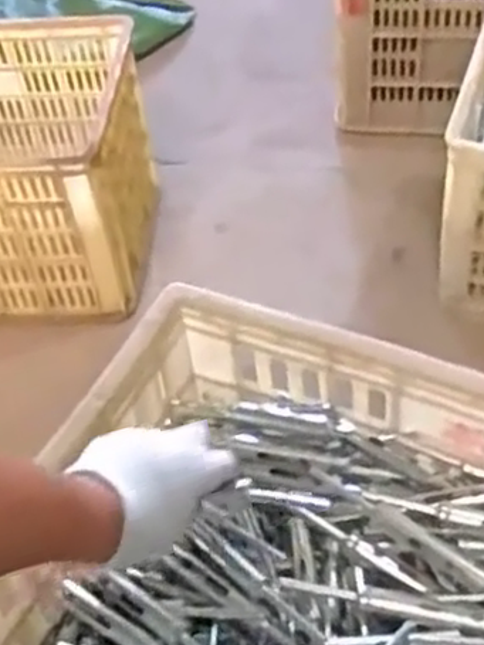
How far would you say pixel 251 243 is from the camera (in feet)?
3.952

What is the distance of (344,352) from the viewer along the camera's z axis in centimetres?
68.5

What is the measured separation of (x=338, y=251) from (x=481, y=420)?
1.782ft

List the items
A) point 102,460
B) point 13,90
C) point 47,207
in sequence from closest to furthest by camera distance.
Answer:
point 102,460 < point 47,207 < point 13,90

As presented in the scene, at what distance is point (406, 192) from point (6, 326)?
1.816 ft

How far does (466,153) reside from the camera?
0.888 meters

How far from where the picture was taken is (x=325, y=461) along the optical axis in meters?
0.706

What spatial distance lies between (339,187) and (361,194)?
0.036 metres

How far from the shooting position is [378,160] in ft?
4.085

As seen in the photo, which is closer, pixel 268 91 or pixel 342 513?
pixel 342 513

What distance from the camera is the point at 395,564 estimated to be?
644mm

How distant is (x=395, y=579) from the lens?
0.641 metres

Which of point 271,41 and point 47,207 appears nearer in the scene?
point 47,207

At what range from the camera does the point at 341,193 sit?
1230 millimetres

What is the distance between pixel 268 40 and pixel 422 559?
51.18 inches

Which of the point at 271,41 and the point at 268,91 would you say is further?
the point at 271,41

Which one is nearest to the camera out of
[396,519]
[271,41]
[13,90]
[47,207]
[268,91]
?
[396,519]

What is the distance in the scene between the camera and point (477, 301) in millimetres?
1051

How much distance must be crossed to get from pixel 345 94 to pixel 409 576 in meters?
0.820

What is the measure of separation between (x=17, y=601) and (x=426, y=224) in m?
0.749

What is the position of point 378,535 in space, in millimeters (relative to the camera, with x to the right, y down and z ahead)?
(99, 152, 656)

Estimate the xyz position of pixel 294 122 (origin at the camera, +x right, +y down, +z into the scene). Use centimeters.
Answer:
(7.9, -30.2, 132.2)

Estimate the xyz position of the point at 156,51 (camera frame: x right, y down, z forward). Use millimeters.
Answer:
(-149, -473, 1528)
